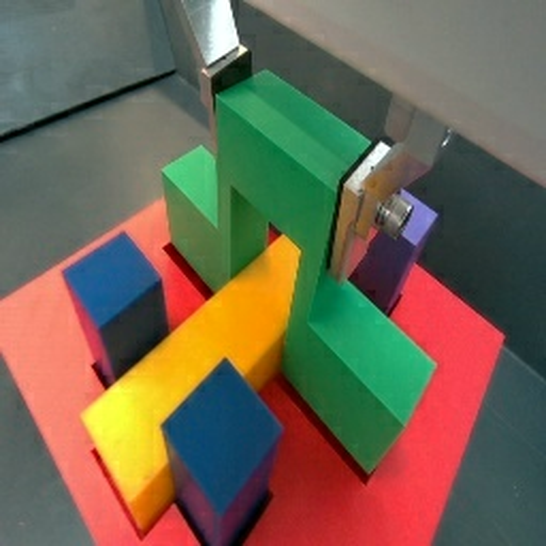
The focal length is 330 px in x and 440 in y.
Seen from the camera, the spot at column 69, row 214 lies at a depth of 30.5 centimetres.
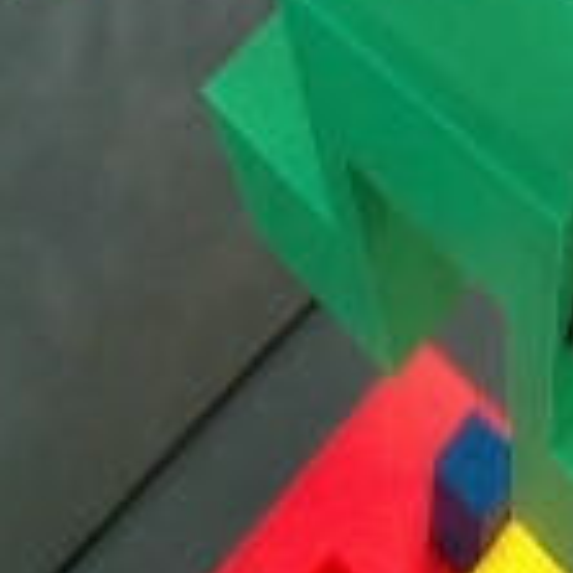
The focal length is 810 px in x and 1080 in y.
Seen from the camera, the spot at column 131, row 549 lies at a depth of 46.4 centimetres.
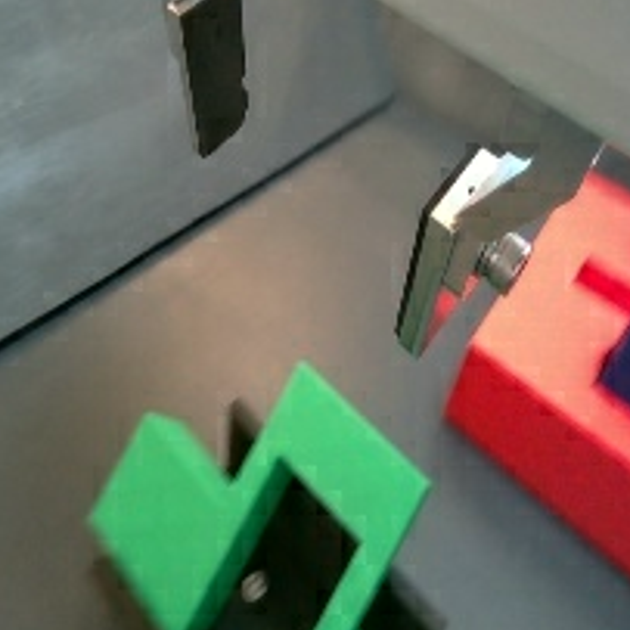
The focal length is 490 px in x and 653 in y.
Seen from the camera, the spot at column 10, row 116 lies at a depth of 30.5 centimetres.
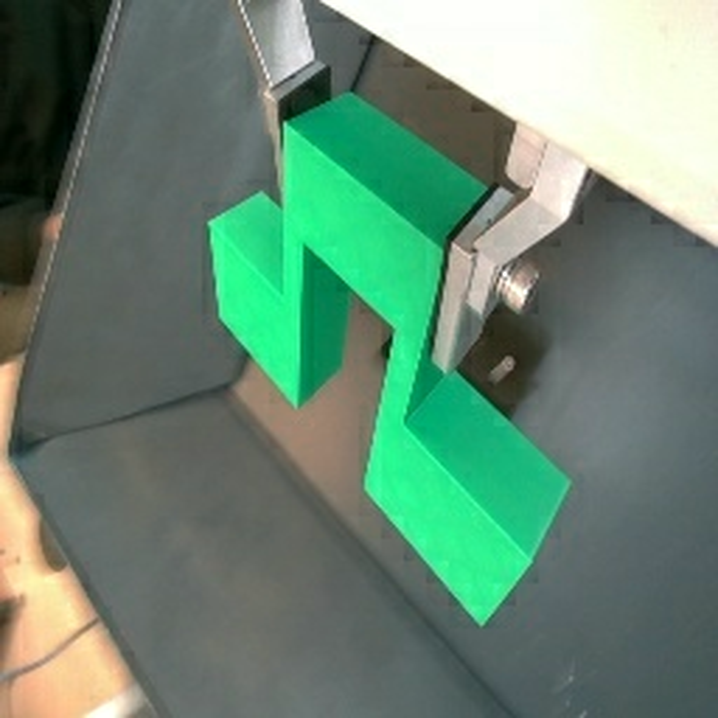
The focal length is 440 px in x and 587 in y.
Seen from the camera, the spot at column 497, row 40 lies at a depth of 6.6 centimetres.
